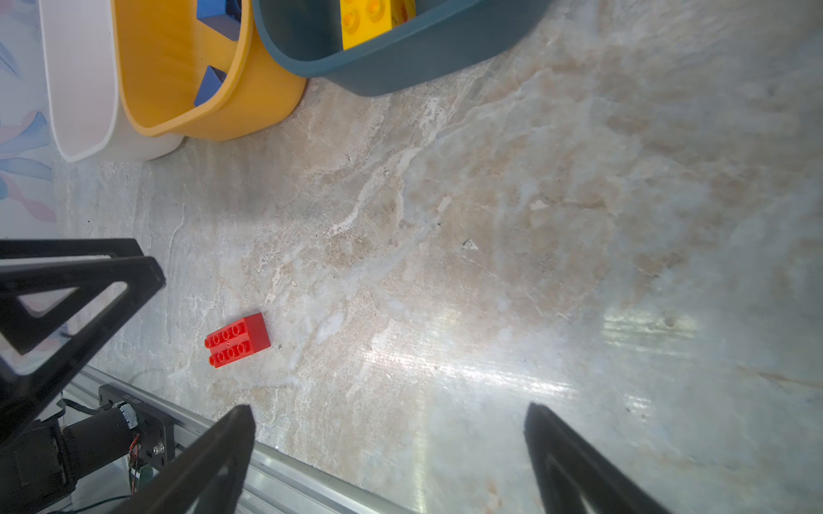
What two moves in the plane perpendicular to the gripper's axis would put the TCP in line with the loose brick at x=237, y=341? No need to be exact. Left by 14 cm, down by 9 cm
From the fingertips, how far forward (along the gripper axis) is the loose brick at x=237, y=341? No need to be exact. 14 cm
